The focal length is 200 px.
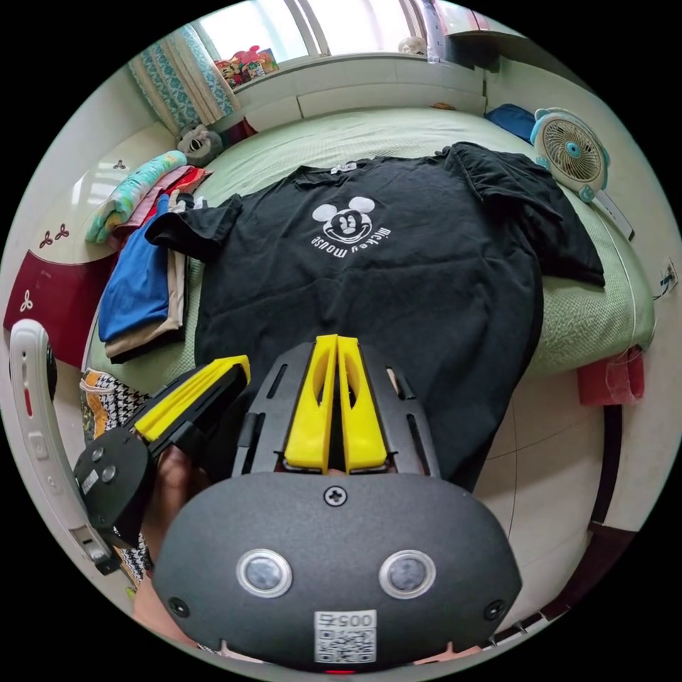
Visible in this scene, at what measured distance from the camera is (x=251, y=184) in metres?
0.431

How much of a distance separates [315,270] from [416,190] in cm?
25.7

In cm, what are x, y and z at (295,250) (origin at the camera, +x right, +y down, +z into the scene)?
(-7.9, -15.6, 30.1)

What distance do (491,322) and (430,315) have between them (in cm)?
8.0

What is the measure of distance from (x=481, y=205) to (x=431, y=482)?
39.8 centimetres

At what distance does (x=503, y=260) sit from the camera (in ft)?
0.712

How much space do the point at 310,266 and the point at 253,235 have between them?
0.571 ft

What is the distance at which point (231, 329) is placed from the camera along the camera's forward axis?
28.8 cm

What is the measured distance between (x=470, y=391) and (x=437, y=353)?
5.7cm

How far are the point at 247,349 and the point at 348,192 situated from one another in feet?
1.131

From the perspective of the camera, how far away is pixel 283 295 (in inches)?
10.95

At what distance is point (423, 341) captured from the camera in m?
0.219

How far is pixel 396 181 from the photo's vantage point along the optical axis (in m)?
0.312

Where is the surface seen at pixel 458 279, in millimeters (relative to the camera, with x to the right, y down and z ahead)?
(152, -88, 230)

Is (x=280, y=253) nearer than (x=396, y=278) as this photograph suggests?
No

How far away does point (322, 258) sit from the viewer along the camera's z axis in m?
0.282

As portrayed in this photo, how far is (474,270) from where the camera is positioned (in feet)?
0.748

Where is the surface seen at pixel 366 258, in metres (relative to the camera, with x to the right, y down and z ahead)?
(0.032, -0.123, 0.266)

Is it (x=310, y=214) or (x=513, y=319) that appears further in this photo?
(x=310, y=214)

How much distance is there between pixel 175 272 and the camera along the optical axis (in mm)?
307

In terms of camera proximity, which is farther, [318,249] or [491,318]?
[318,249]
